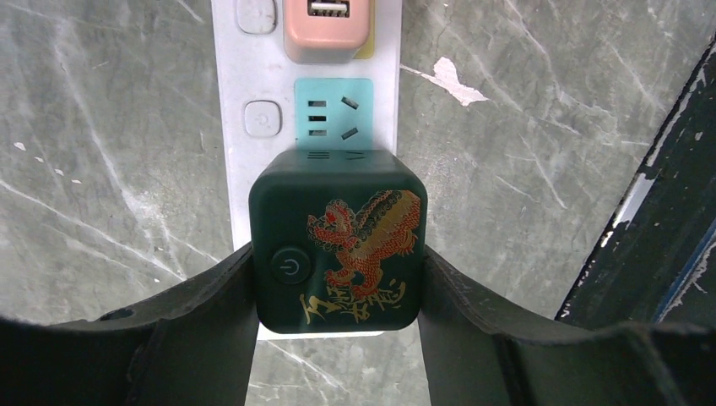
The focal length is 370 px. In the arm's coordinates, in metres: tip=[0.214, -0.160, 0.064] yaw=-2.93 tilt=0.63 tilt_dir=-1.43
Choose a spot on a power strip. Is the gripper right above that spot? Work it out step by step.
Power strip: at (262, 78)
Going straight down, the gripper lands at: (342, 248)
Offset right in the image ≈ -0.034 m
Offset up in the image ≈ 0.068 m
Image right, in the arm's axes = (cos(yaw), sin(yaw)) = (cos(-2.93), sin(-2.93)) = (-0.978, -0.210)
Image up, in the arm's axes = (-sin(yaw), cos(yaw)) = (0.210, -0.978)
Move = offset right × image right + offset up × image up = -0.034 × (-0.978, -0.210) + 0.068 × (0.210, -0.978) = (0.048, -0.059) m
Target = tip + move = (0.214, -0.160) + (0.048, -0.059) = (0.262, -0.219) m
Length of the move = √(0.048² + (-0.059)²) = 0.076 m
Lined up (within 0.02 m)? 0.076 ≥ 0.02, so no
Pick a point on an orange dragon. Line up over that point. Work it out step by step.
Orange dragon: at (366, 236)
Going straight down, the gripper lands at: (342, 248)
Offset right in the image ≈ 0.008 m
Offset up in the image ≈ 0.017 m
Image right, in the arm's axes = (cos(yaw), sin(yaw)) = (cos(-2.93), sin(-2.93)) = (-0.978, -0.210)
Image up, in the arm's axes = (-sin(yaw), cos(yaw)) = (0.210, -0.978)
Move = offset right × image right + offset up × image up = 0.008 × (-0.978, -0.210) + 0.017 × (0.210, -0.978) = (-0.004, -0.018) m
Target = tip + move = (0.214, -0.160) + (-0.004, -0.018) = (0.210, -0.178) m
Length of the move = √((-0.004)² + (-0.018)²) = 0.018 m
Lined up to begin with (within 0.02 m)? 0.018 < 0.02, so yes
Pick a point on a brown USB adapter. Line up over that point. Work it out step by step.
Brown USB adapter: at (327, 24)
Going straight down, the gripper lands at: (342, 248)
Offset right in the image ≈ -0.005 m
Offset up in the image ≈ 0.079 m
Image right, in the arm's axes = (cos(yaw), sin(yaw)) = (cos(-2.93), sin(-2.93)) = (-0.978, -0.210)
Image up, in the arm's axes = (-sin(yaw), cos(yaw)) = (0.210, -0.978)
Move = offset right × image right + offset up × image up = -0.005 × (-0.978, -0.210) + 0.079 × (0.210, -0.978) = (0.021, -0.076) m
Target = tip + move = (0.214, -0.160) + (0.021, -0.076) = (0.235, -0.236) m
Length of the move = √(0.021² + (-0.076)²) = 0.079 m
Lined up to begin with (within 0.02 m)? 0.079 ≥ 0.02, so no
